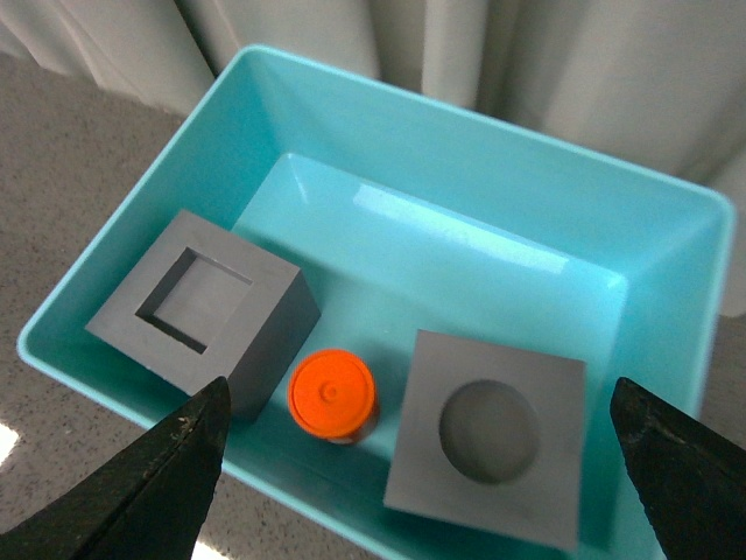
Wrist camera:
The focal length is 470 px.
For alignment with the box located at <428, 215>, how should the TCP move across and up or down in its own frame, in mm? To center the box located at <428, 215> on the tool axis, the gripper moves 35 mm right and 68 mm down.
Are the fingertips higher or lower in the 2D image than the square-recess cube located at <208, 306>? In the 2D image, the fingertips appear lower than the square-recess cube located at <208, 306>.
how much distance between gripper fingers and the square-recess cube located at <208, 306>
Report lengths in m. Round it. Distance is 0.21 m.
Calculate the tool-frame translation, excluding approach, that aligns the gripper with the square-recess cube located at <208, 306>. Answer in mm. Move the gripper 107 mm left and 79 mm down.
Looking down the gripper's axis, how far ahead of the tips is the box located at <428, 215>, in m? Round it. Approx. 0.27 m.
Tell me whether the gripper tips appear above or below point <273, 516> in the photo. In the photo, the gripper tips are above point <273, 516>.
